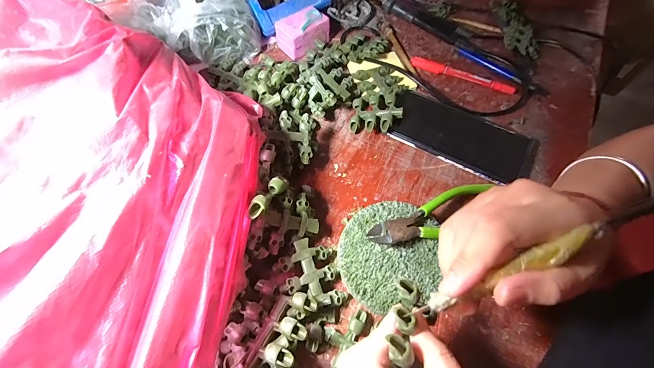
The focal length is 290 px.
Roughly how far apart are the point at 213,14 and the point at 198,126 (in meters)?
0.231

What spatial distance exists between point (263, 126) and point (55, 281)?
203 millimetres

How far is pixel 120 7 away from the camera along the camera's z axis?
14.35 inches

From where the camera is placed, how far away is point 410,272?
0.854ft

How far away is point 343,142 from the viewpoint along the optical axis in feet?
1.176

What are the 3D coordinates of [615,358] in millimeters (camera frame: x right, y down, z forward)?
(190, 115, 194)

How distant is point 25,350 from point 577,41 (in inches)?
26.09

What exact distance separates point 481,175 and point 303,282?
8.98 inches

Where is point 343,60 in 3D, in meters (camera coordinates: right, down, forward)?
(0.023, -0.172, 0.412)

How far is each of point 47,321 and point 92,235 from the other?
42 millimetres

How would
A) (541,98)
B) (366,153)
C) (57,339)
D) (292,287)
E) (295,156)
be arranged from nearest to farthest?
(57,339) < (292,287) < (295,156) < (366,153) < (541,98)

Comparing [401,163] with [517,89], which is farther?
[517,89]

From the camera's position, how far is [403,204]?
29.4cm

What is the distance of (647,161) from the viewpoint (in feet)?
0.948

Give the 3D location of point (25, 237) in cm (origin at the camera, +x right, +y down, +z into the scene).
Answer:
(-14.9, 2.6, 14.6)

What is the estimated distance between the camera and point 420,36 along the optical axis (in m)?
0.452

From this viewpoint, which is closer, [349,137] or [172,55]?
[172,55]

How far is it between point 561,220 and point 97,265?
248 mm

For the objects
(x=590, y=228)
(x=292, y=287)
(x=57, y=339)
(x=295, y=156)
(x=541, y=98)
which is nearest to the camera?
(x=57, y=339)

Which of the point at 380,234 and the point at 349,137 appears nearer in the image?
the point at 380,234

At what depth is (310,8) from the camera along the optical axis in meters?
0.418

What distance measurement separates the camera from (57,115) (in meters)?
0.183

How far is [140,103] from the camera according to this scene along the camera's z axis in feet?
0.679
